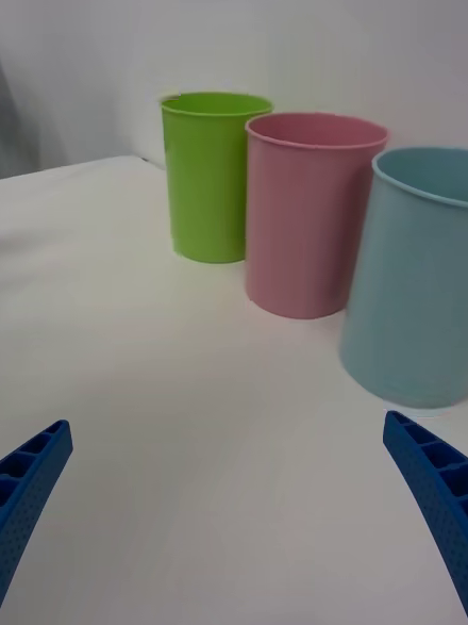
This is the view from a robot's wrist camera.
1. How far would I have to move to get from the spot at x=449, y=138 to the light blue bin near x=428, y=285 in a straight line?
approximately 0.243 m
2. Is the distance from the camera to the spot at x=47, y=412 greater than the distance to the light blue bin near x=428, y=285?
yes
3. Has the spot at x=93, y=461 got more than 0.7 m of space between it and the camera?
no
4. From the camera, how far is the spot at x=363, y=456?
approximately 0.389 m
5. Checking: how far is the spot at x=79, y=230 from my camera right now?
approximately 0.742 m
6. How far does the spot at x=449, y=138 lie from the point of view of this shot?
approximately 0.490 m
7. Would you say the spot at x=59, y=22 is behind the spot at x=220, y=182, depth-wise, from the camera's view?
yes
